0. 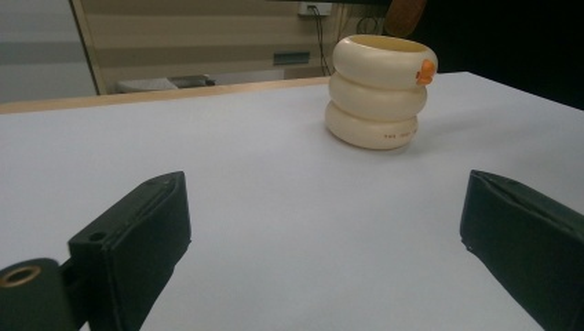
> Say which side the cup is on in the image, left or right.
Right.
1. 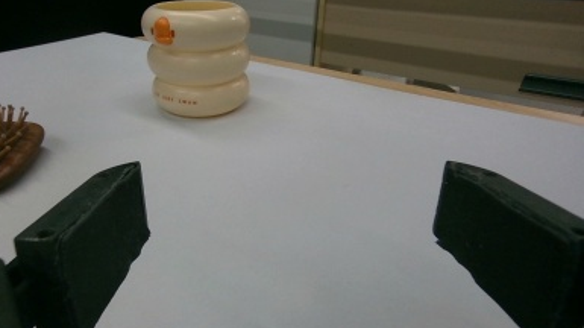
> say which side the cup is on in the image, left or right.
Left.
